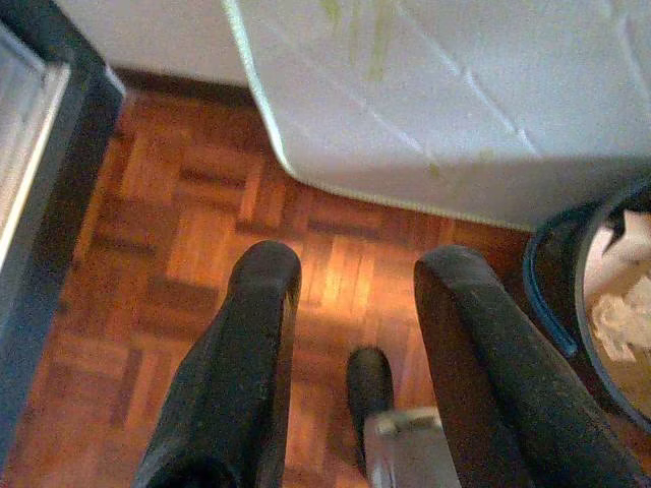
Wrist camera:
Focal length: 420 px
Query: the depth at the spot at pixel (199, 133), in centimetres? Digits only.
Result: 74.9
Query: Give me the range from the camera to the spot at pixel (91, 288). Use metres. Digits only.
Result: 0.697
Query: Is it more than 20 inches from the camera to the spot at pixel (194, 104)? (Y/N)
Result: Y
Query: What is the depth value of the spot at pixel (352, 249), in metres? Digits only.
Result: 0.692
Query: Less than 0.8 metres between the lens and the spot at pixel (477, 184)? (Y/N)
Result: Y
